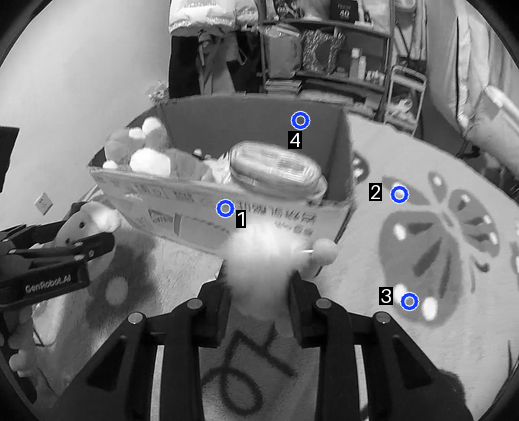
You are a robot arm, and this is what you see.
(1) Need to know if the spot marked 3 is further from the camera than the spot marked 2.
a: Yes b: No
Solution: b
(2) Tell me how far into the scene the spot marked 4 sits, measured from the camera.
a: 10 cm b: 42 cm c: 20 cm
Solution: c
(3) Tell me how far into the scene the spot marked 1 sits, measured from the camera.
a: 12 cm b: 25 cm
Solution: a
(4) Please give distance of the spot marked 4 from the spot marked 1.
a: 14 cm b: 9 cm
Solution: a
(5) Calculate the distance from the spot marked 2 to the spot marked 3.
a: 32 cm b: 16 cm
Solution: b
